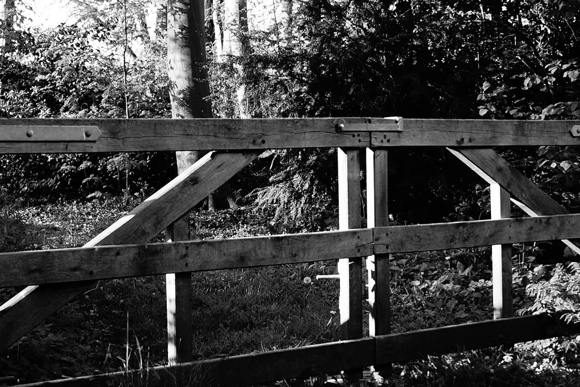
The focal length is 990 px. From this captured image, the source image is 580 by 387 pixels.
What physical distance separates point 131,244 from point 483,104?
235 inches

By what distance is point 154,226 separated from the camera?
4.67 m

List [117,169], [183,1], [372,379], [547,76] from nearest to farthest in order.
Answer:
[372,379] → [547,76] → [183,1] → [117,169]

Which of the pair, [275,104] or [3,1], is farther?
[3,1]

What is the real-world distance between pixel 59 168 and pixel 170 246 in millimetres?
12262

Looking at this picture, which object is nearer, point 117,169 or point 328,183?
point 328,183

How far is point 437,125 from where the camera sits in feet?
18.6

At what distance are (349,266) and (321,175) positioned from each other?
452 cm

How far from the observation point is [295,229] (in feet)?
33.1

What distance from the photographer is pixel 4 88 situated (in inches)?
714

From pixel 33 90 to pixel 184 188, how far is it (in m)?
13.6

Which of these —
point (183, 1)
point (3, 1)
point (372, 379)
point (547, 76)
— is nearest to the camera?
point (372, 379)

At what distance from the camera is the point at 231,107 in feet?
40.5

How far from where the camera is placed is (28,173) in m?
16.8

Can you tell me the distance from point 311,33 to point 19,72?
371 inches

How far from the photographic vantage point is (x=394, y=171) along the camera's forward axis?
9.48 meters

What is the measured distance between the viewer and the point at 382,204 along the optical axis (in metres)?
5.51

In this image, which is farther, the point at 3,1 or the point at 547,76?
the point at 3,1

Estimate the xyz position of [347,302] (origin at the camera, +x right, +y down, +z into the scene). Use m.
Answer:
(0.31, 0.60, 5.50)

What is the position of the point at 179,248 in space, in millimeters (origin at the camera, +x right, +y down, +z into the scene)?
(-534, 261, 4740)

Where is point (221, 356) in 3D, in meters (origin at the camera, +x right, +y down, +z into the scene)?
(-0.38, 0.90, 5.46)

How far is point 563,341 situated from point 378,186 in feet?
5.13

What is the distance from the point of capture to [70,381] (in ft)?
14.2
